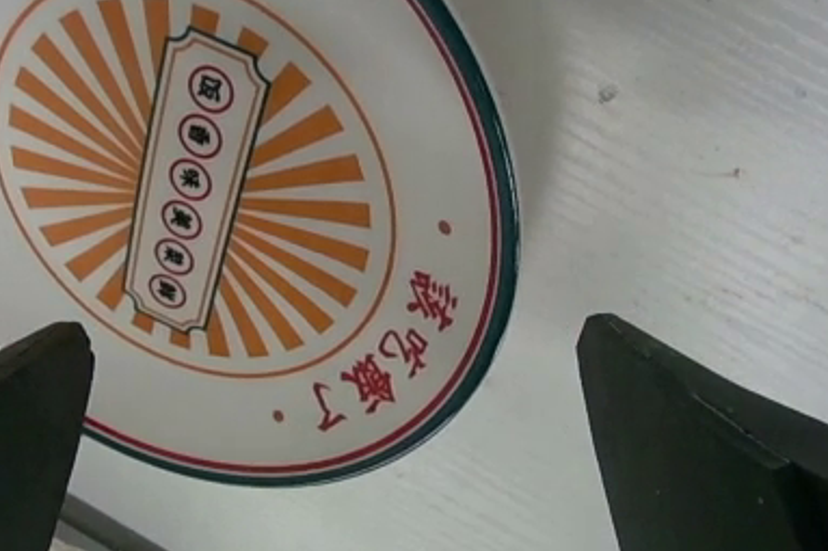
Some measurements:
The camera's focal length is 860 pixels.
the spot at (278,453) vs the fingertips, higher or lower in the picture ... lower
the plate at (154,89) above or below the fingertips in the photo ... above
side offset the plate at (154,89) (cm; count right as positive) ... -4.3
